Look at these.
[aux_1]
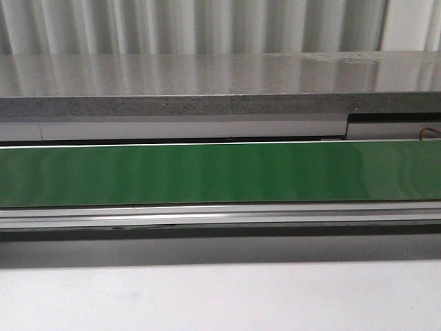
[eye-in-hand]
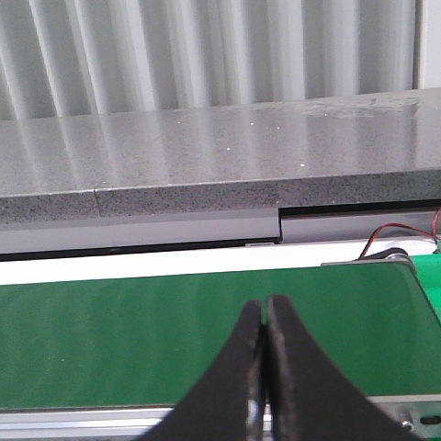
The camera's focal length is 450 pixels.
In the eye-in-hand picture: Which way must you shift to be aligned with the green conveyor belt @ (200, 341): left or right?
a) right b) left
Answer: b
